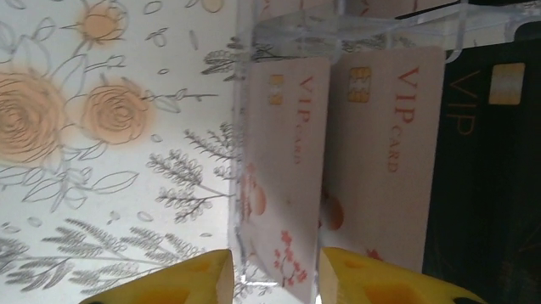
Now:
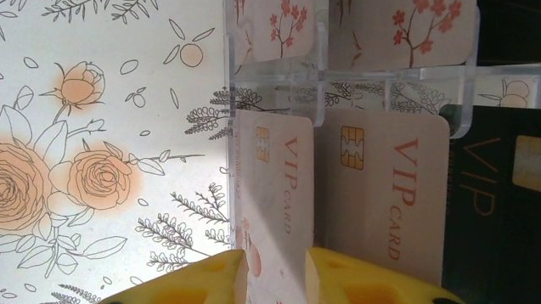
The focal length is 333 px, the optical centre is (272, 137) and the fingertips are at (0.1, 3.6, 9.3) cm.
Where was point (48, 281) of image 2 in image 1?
[54, 215]
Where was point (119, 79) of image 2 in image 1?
[142, 18]
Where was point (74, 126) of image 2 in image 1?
[93, 60]
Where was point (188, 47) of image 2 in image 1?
out of view
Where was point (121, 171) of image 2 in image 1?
[137, 107]
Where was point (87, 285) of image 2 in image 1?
[95, 220]
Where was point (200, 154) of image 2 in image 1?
[215, 94]
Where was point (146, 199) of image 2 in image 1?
[160, 136]
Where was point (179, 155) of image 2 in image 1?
[195, 94]
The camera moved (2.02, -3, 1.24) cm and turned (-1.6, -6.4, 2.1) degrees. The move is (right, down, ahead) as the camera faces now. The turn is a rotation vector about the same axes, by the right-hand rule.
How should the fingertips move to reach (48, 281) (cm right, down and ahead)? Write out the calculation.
Same point in image 1: (54, 215)
Lens distortion: small
With the camera's turn undone = (54, 215) rotated by (1.6, 6.4, -2.1) degrees = (107, 207)
Shift in y = 207 - 281 = -74 px
Pixels from centre = 207 - 137 = 70 px
Depth = (focal length * move down - pixels from centre * move ahead) / shift = (333 * (-3) - 70 * 1.24) / (-74) = (-999 - 86.8) / (-74) = -1085.8 / (-74) = 14.7 cm
Right of the camera: about -10.0 cm
Down from the camera: about 6.5 cm
From the fingertips = (right, down, depth) - fingertips = (-10.0, 6.5, 14.7) - (0.1, 3.6, 9.3) = (-10.1, 2.9, 5.4) cm
Between the fingers? no
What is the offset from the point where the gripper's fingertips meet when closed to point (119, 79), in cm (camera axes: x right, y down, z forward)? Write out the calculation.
Same point in image 1: (142, 18)
Lens distortion: small
With the camera's turn undone = (142, 18) rotated by (1.6, 6.4, -2.1) degrees = (178, 16)
Shift in y = 16 - 79 = -63 px
Pixels from centre = 16 - 137 = -121 px
Depth = (focal length * move down - pixels from centre * move ahead) / shift = (333 * (-3) - (-121) * 1.24) / (-63) = (-999 - (-150.04)) / (-63) = -848.96 / (-63) = 13.5 cm
Right of the camera = (x - centre x) * depth / focal length = (119 - 272) * 13.5 / 333 = -6.2 cm
Down from the camera = (y - centre y) * depth / focal length = (79 - 137) * 13.5 / 333 = -2.4 cm
From the fingertips = (right, down, depth) - fingertips = (-6.2, -2.4, 13.5) - (0.1, 3.6, 9.3) = (-6.3, -6.0, 4.2) cm
Between the fingers? no
